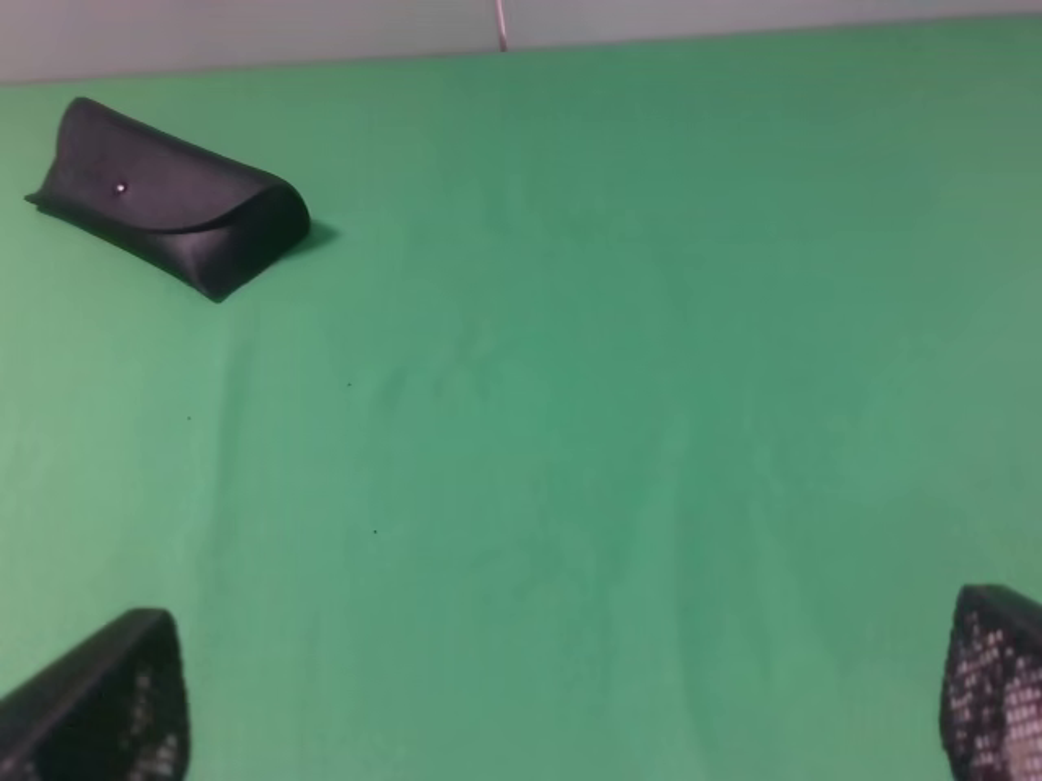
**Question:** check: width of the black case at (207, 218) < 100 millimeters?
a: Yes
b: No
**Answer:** a

